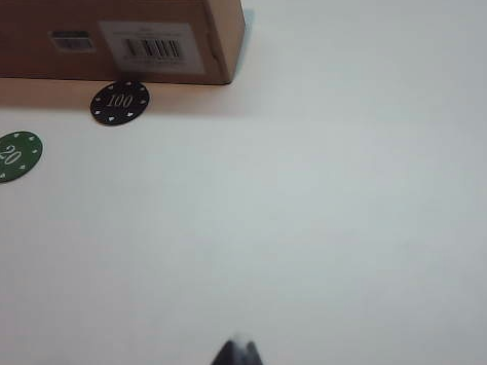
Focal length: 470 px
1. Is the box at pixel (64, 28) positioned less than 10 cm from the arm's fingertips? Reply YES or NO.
NO
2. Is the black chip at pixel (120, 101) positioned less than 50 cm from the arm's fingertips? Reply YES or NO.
YES
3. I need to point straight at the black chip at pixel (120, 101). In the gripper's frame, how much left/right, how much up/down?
left 10.5 cm, then down 4.8 cm
